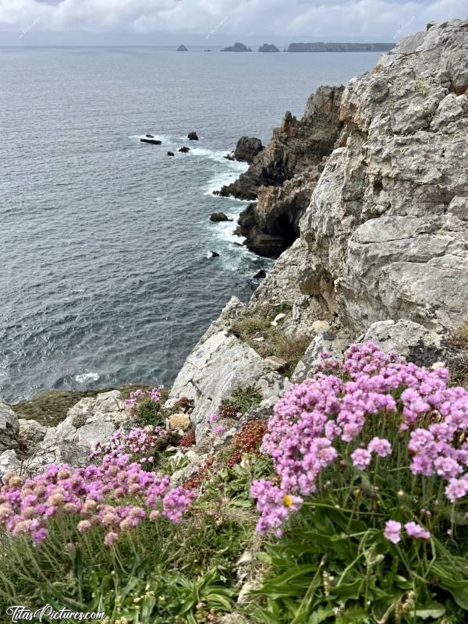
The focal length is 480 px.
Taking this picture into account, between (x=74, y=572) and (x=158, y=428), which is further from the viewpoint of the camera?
(x=158, y=428)

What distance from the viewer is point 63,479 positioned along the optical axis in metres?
5.92

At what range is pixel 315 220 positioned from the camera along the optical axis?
19.3 m

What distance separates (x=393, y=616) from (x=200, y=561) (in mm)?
2327

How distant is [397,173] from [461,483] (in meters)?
12.2

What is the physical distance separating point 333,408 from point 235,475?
2859mm

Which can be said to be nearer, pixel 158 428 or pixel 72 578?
pixel 72 578

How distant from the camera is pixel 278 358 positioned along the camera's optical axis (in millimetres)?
15406

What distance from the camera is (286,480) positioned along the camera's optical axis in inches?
177

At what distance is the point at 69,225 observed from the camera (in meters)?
53.3

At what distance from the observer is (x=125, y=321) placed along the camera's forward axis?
37.9 meters

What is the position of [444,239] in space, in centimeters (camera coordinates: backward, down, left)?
(-1202, -179, -521)

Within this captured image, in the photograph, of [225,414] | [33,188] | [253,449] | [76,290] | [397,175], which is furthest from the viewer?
[33,188]

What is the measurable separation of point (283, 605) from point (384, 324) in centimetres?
568

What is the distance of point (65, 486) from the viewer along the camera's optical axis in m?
5.71

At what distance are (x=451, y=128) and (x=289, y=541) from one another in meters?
13.6

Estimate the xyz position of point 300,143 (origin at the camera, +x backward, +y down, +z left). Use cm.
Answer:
(-6184, -2144, -851)

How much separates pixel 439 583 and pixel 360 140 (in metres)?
15.9

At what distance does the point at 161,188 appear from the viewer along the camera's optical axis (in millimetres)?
65500

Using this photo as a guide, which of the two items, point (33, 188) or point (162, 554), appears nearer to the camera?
point (162, 554)

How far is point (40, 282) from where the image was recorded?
41875 mm

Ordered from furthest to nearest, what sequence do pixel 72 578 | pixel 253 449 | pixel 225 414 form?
pixel 225 414 → pixel 253 449 → pixel 72 578

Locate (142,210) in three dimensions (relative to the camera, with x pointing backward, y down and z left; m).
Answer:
(-57.91, -12.16, 10.95)
